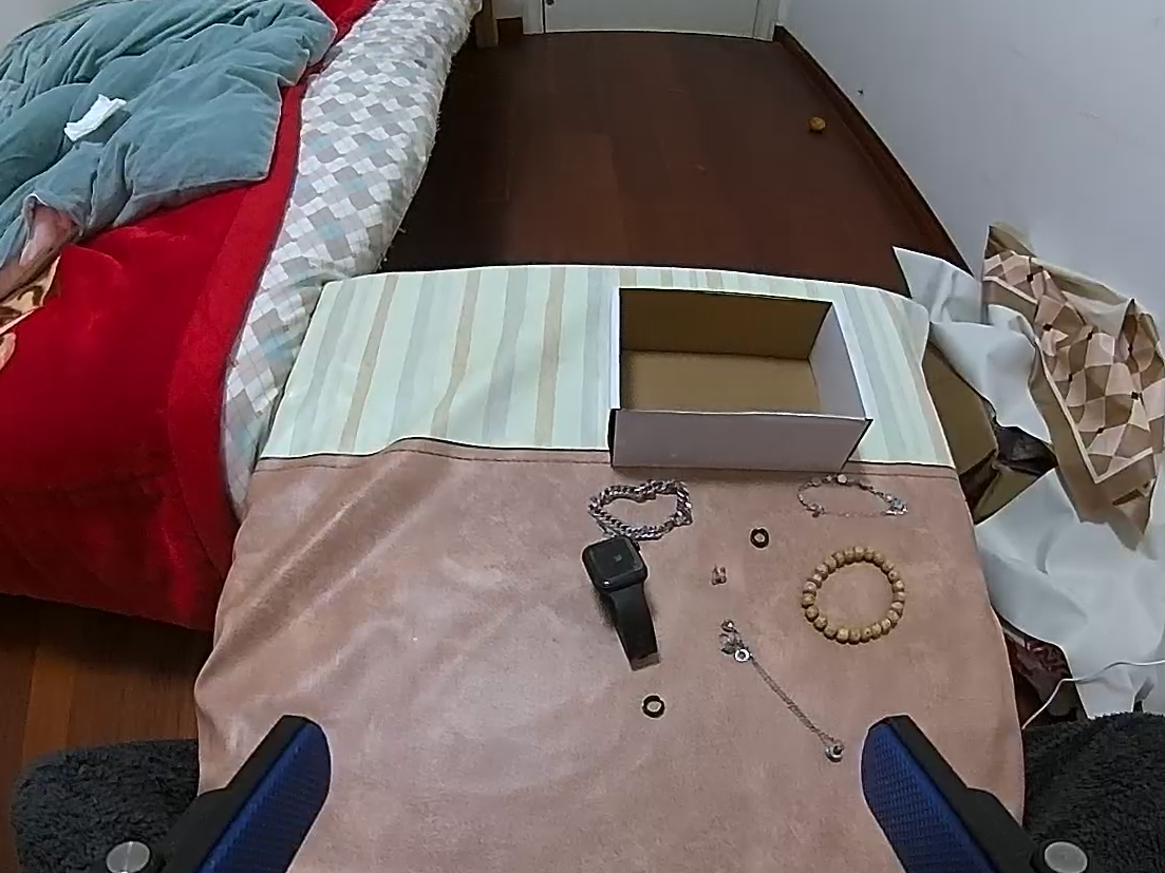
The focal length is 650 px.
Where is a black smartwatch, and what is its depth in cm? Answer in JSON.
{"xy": [614, 564], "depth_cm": 38.9}
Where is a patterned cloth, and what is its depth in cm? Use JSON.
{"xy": [373, 102], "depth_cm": 71.8}
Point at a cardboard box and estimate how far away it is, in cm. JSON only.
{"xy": [743, 383], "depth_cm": 51.1}
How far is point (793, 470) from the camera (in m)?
0.474
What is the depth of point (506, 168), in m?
1.381
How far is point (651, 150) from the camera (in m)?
1.429
